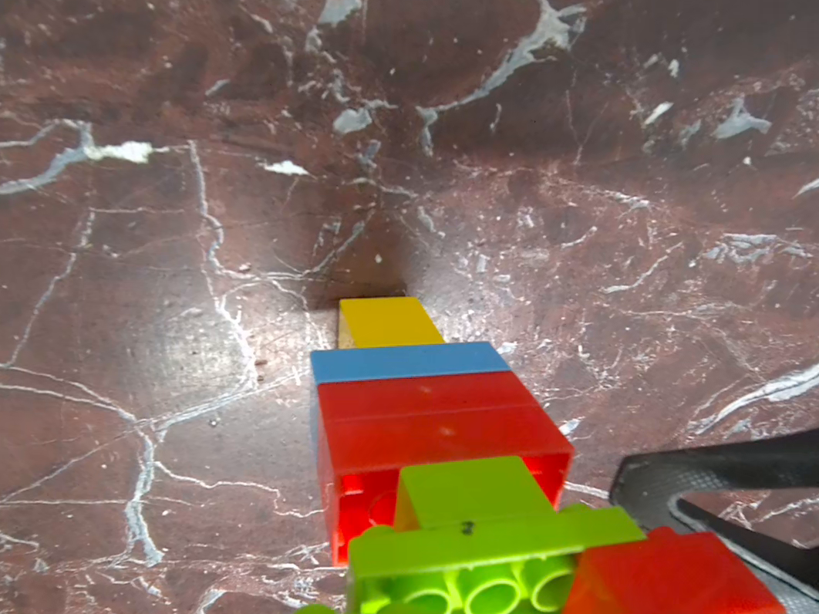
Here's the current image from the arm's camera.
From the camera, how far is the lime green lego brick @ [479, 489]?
In this image, the depth of the lime green lego brick @ [479, 489] is roughly 12.0 cm.

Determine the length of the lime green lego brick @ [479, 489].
The length of the lime green lego brick @ [479, 489] is about 3.3 cm.

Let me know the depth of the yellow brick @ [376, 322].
The camera depth at the yellow brick @ [376, 322] is 19.3 cm.

